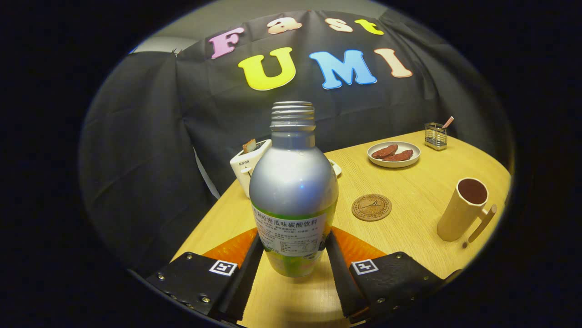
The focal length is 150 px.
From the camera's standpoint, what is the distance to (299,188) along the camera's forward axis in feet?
0.26

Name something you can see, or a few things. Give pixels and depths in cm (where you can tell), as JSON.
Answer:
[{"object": "uncapped silver bottle", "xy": [293, 191], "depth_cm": 7.9}, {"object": "round coaster", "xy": [371, 207], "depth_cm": 28.8}, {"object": "white container", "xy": [247, 164], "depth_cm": 42.9}, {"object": "wooden table", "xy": [423, 200]}, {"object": "cream cup", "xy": [465, 209]}, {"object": "plate", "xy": [393, 154], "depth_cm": 49.0}]

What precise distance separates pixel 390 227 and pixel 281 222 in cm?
25.4

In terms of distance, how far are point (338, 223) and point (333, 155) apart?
1.476 ft

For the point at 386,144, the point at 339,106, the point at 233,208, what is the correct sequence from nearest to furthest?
the point at 233,208 < the point at 386,144 < the point at 339,106

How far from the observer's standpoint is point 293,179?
3.15 inches

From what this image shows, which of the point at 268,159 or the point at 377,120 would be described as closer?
the point at 268,159

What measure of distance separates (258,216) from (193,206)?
0.84 meters

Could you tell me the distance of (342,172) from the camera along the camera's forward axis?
49.5 centimetres

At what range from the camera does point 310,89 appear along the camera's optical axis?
66.2 centimetres

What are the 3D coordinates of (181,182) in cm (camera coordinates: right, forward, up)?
(-63.4, 63.0, -10.4)

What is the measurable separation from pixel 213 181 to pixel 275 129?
0.97m

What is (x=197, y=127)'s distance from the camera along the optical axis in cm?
72.1

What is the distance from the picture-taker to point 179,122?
0.65 metres

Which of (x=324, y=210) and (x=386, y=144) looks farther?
(x=386, y=144)

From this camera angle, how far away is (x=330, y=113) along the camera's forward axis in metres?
0.71

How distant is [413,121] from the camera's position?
2.195ft

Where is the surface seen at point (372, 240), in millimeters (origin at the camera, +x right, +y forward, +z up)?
(139, 205, -154)
